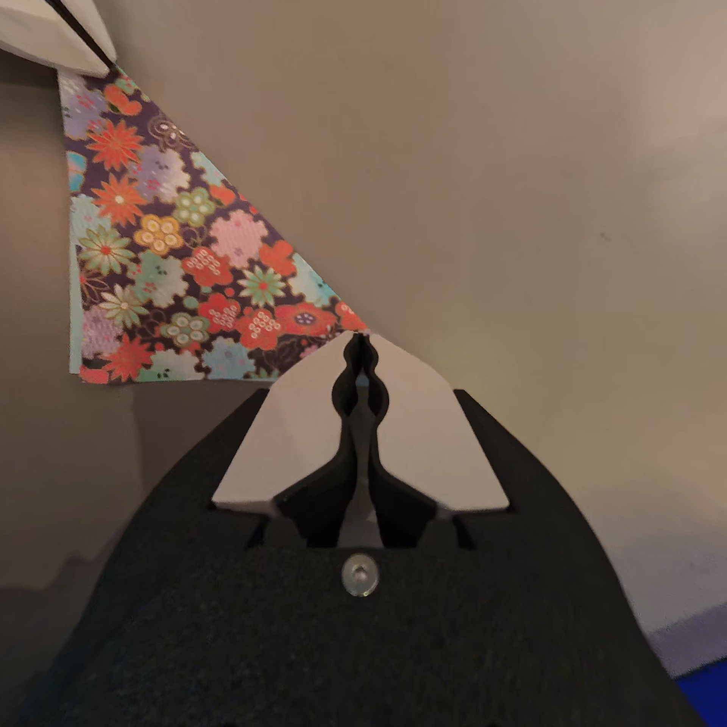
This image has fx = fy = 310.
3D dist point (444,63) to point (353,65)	4.3 cm
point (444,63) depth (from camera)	14.2 cm
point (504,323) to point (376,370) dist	8.5 cm
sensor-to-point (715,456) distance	16.2 cm
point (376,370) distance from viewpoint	10.2 cm
